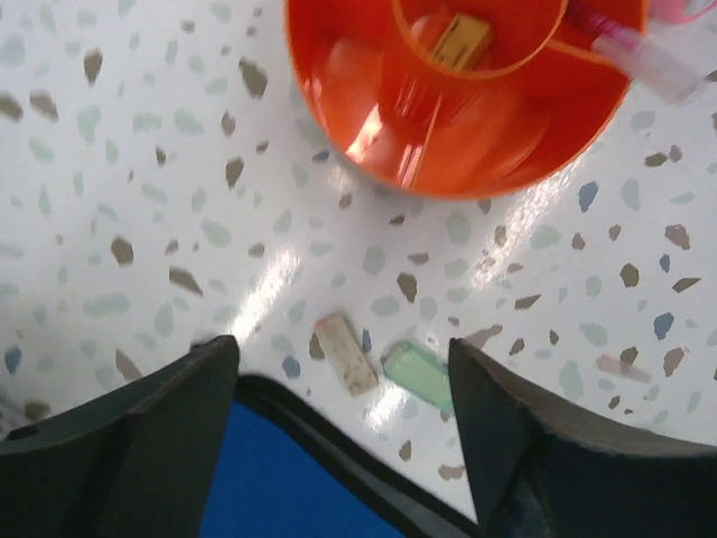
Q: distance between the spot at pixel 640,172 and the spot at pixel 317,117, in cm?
21.7
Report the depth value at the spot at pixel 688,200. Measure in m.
0.279
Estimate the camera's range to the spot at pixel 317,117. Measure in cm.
18.4
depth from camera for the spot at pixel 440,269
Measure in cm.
28.6
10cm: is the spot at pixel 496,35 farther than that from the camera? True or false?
True.
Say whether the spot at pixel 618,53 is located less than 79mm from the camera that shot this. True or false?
False.
